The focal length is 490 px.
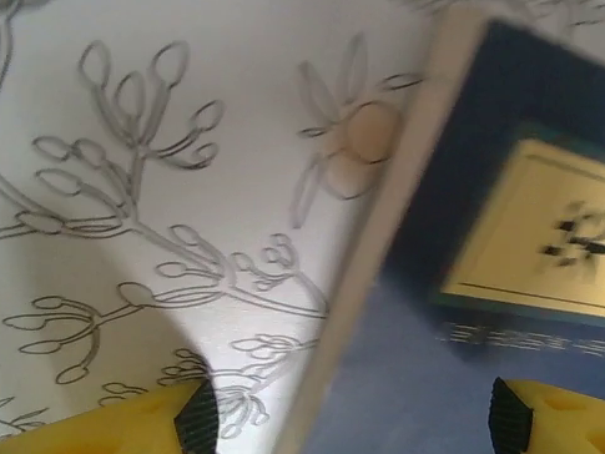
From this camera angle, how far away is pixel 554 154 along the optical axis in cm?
7.5

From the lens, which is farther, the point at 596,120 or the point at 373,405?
the point at 373,405

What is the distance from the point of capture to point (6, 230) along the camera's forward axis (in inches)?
2.93

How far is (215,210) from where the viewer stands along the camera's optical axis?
0.263 ft

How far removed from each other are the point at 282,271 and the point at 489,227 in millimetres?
37

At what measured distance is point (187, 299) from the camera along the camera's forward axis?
0.09m

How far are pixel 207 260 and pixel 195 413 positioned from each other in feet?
0.09

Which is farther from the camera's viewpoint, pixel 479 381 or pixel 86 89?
pixel 479 381

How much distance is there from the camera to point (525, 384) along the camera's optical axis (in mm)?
81

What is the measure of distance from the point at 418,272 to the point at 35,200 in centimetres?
6.0

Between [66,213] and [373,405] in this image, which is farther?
[373,405]

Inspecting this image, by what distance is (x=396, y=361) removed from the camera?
92mm

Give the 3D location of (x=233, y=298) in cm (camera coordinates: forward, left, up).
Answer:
(8.9, 1.2, -1.3)

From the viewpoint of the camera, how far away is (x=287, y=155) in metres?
0.08

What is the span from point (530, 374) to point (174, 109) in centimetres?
8.9

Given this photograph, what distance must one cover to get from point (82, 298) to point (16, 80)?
3.5 centimetres

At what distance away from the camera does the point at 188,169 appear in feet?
0.25

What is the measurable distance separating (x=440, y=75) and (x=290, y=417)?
76mm

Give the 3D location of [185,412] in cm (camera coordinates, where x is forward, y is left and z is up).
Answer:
(8.0, 1.9, -3.0)

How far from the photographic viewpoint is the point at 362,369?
92mm

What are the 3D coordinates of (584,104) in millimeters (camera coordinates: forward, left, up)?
(72, -44, 19)
